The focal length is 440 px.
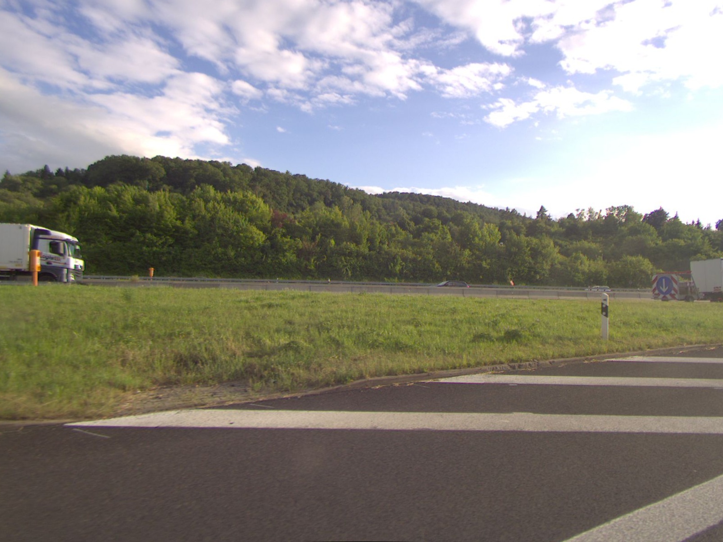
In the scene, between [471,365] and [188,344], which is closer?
[471,365]

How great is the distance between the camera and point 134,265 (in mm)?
61967

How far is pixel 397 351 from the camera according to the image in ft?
23.4

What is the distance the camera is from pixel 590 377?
640cm

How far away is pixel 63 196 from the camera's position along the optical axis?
217ft

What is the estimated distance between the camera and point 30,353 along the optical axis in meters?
6.00

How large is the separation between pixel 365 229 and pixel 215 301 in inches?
2609

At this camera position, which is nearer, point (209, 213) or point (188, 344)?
point (188, 344)

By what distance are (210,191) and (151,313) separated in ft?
227

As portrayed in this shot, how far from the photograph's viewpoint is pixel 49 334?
7128 millimetres

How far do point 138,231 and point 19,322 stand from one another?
200ft

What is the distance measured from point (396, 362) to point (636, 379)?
347 cm

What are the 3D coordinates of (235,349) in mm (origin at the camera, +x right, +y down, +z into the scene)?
(-2042, 1218, 7195)

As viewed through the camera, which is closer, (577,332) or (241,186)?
(577,332)

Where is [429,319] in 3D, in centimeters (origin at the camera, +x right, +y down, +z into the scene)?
(160, 111, 1049)

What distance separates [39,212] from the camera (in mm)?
66576

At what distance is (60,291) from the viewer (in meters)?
11.2

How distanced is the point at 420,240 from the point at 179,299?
2756 inches

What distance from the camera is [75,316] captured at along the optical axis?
8.30 meters

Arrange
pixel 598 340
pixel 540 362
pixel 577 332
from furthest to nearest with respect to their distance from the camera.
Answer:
pixel 577 332 > pixel 598 340 > pixel 540 362

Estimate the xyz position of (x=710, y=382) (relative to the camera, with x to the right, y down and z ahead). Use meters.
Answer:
(4.97, 1.52, 6.29)

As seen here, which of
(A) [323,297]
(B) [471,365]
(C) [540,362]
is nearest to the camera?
(B) [471,365]

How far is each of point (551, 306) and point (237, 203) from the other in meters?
65.0
